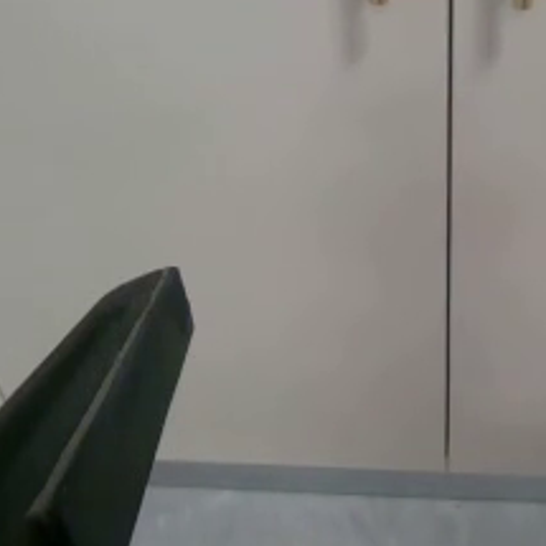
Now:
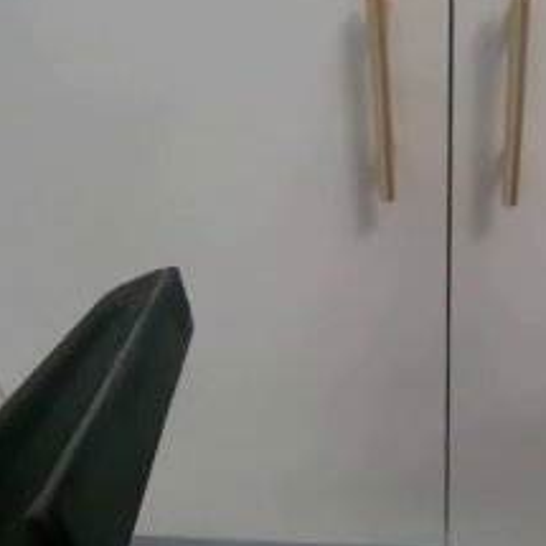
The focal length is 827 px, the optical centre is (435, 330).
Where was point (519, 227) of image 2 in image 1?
[532, 49]
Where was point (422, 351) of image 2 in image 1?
[420, 219]
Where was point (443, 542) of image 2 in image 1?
[443, 464]
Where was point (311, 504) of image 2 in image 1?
[296, 416]
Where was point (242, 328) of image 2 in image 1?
[214, 191]
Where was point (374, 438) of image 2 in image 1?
[366, 331]
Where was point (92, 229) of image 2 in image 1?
[38, 61]
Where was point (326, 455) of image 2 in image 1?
[312, 354]
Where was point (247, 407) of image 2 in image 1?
[222, 293]
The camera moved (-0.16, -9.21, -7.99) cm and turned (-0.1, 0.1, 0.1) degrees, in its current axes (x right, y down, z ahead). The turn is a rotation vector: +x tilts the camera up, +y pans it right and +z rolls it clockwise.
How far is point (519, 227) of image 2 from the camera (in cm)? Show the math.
Same point in image 1: (532, 49)
Lens distortion: small
Corrected for the turn = (532, 49) rotated by (0.1, -0.1, -0.1) degrees = (530, 47)
Parallax in y = 47 − 227 = -180 px
Pixels from centre = 47 − 330 = -283 px
Depth = (focal length × move down − pixels from centre × move ahead) ÷ parallax = (827 × (-9.21) − (-283) × (-7.99)) ÷ (-180) = (-7616.67 − 2261.17) ÷ (-180) = -9877.84 ÷ (-180) = 54.9 cm
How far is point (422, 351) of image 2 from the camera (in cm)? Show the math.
Same point in image 1: (420, 219)
Lens distortion: small
Corrected for the turn = (420, 219) rotated by (0.1, -0.1, -0.1) degrees = (418, 218)
Parallax in y = 218 − 351 = -133 px
Pixels from centre = 218 − 330 = -112 px
Depth = (focal length × move down − pixels from centre × move ahead) ÷ parallax = (827 × (-9.21) − (-112) × (-7.99)) ÷ (-133) = (-7616.67 − 894.88) ÷ (-133) = -8511.55 ÷ (-133) = 64.0 cm
